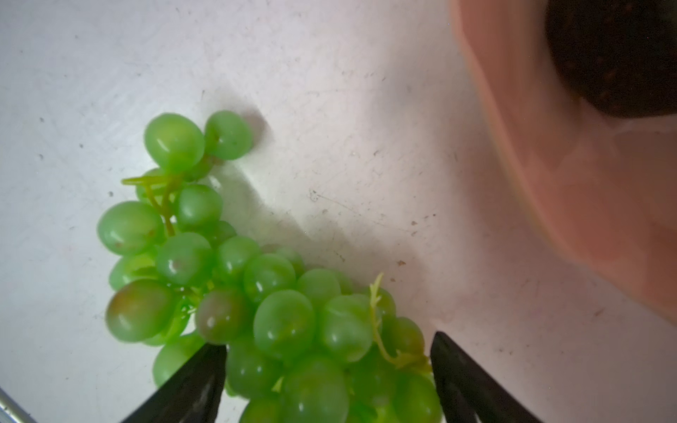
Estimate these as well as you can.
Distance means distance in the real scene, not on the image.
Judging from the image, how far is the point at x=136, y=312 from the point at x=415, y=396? approx 9.6 centimeters
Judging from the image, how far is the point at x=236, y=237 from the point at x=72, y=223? approx 9.1 centimeters
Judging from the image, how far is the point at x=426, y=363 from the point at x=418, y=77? approx 11.1 centimeters
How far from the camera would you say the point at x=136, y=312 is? Its depth is about 7.1 centimeters.
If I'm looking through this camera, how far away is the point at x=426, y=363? Looks like 9.2 centimeters.
